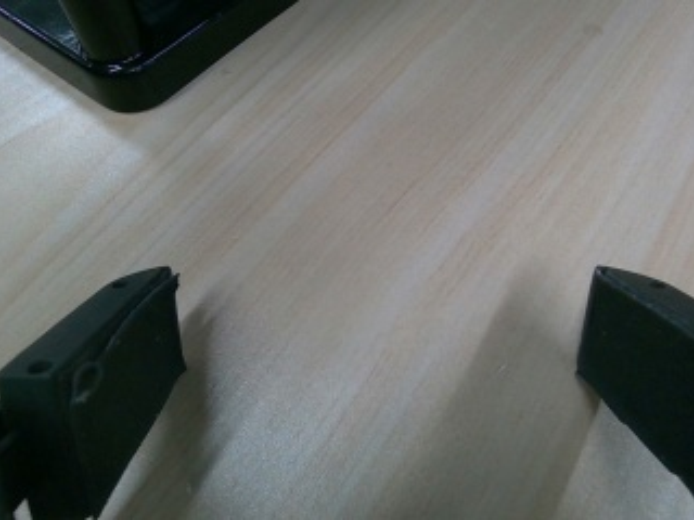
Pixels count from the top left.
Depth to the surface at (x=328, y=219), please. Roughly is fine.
5 inches.
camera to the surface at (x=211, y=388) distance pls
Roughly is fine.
4 inches.
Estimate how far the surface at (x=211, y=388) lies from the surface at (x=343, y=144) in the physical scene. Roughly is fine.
3 inches.
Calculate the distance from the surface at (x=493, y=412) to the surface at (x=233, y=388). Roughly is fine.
2 inches.
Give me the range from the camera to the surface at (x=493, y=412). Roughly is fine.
4 inches.
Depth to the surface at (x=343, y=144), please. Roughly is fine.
5 inches.
